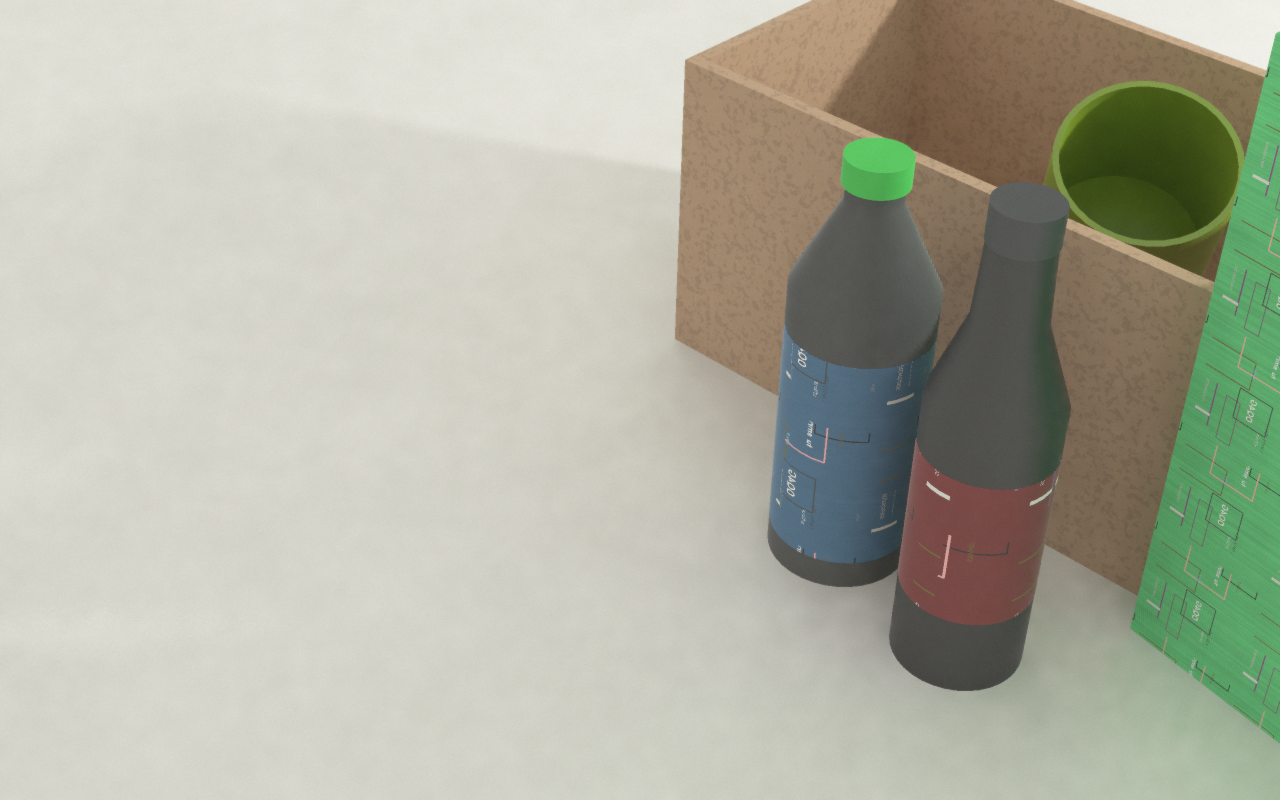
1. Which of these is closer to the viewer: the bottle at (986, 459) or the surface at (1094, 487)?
the bottle at (986, 459)
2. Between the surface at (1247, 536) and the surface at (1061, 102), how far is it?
330 millimetres
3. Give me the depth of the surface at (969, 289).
855 millimetres
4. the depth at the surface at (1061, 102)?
1011 millimetres
